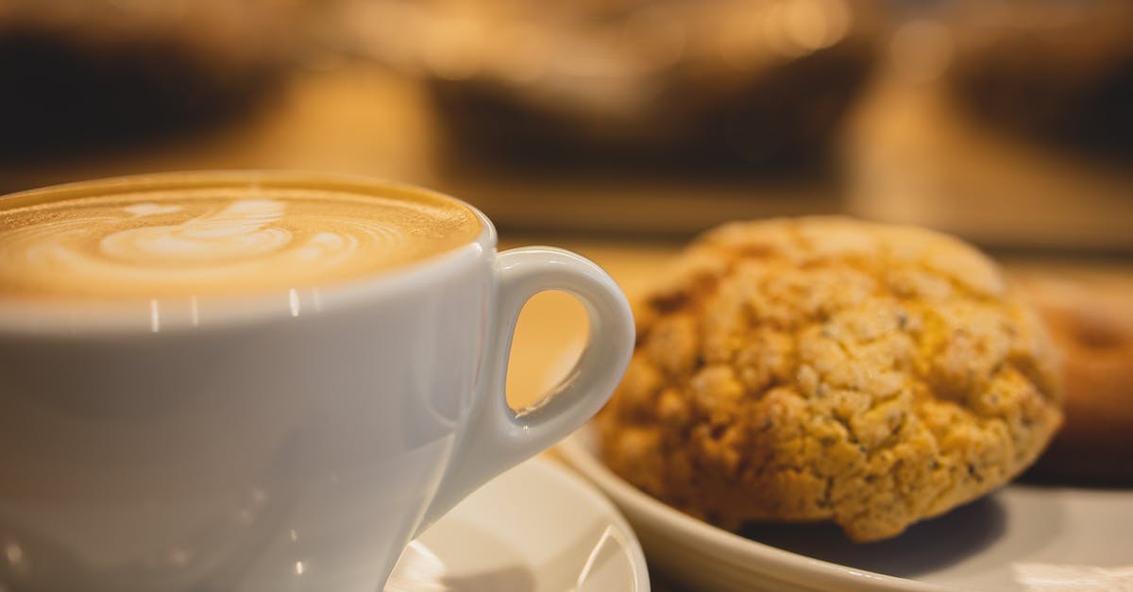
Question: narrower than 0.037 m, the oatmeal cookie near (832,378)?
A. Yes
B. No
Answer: B

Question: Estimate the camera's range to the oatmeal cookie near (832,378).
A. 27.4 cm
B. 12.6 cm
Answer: A

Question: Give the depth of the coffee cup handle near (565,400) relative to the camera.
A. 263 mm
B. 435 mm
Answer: A

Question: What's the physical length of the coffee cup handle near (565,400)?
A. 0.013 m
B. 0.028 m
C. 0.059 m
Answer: C

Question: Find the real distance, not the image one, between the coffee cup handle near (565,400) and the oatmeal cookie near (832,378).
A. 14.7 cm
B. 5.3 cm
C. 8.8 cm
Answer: B

